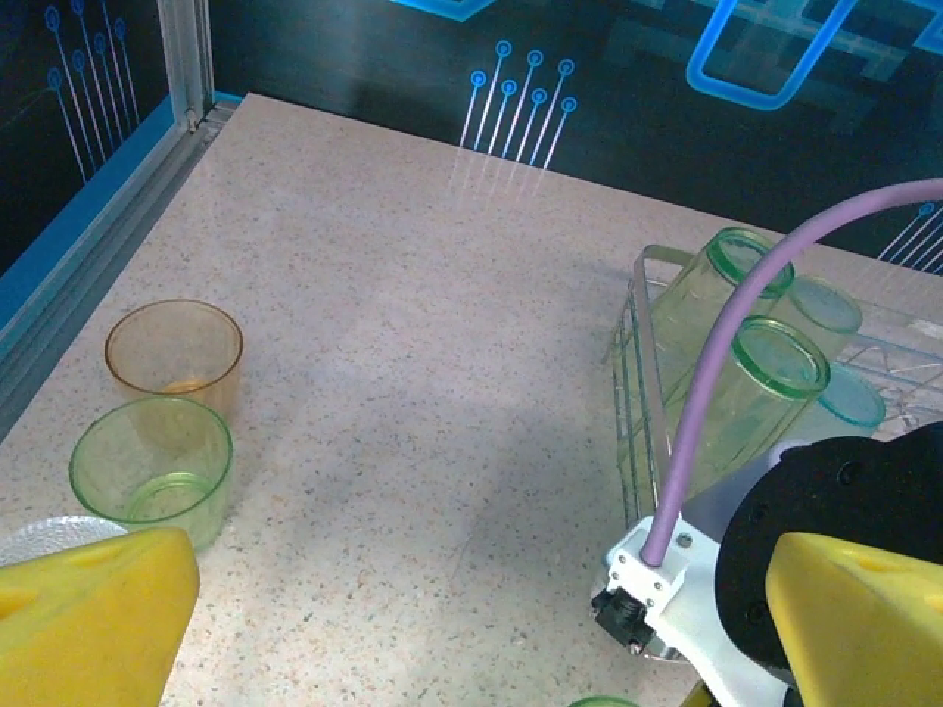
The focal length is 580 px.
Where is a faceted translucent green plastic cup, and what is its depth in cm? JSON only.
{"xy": [149, 467], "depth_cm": 35.2}
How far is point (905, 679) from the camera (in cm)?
6.5
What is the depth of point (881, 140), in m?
0.682
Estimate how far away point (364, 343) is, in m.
0.471
